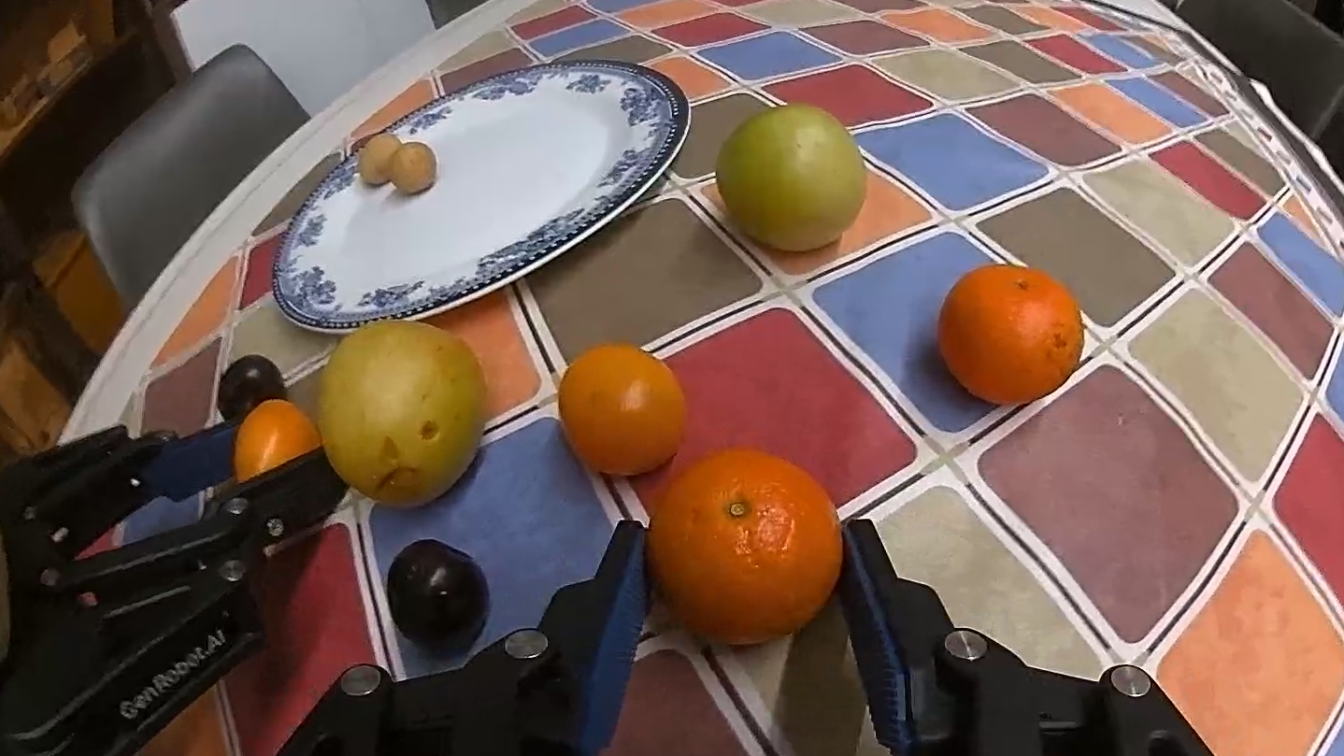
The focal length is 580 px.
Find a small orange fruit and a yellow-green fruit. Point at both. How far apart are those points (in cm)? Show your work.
Small orange fruit: pixel (743, 533), depth ~ 10.2 cm
Yellow-green fruit: pixel (400, 415), depth ~ 11.6 cm
Gap in the image plane ~ 8.1 cm
Depth gap = 11.6 - 10.2 = 1.4 cm
Straight-line distance = sqrt(gap in the image plane**2 + depth gap**2) = sqrt(8.1**2 + 1.4**2) = 8.2 cm
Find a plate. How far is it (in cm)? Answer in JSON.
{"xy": [546, 153], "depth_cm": 24.7}
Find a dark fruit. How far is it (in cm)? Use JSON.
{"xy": [436, 588], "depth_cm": 10.6}
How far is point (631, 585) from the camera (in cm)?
10.3
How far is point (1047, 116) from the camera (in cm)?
25.9
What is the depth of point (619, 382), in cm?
13.2
